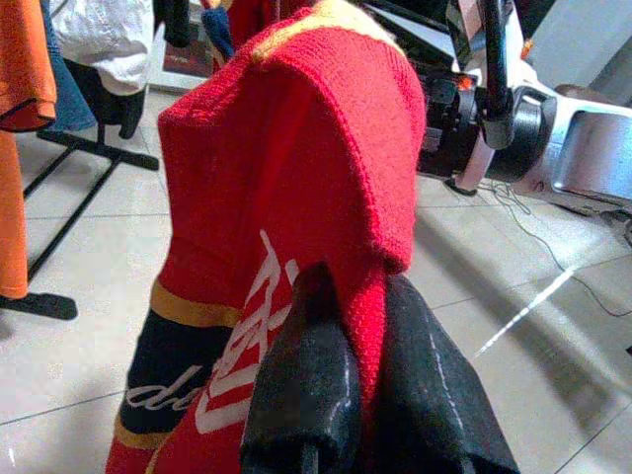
Q: Check whether the distance from the camera to point (78, 214) is below 40 cm.
A: no
Q: Give me the range from the camera to point (453, 348). Roughly is fine.
A: 6 cm
Q: distance camera point (524, 121)
Roughly is fine.
A: 22 cm
Q: How far is point (168, 280) from where the picture was taken? Roughly is fine.
A: 18 cm
Q: camera to point (272, 287) distance pls
Roughly is fine.
A: 13 cm
Q: i need the depth for point (219, 179)
Roughly is fine.
A: 13 cm
Q: Give the depth of point (578, 128) relative to the camera. Roughly is fine.
A: 21 cm
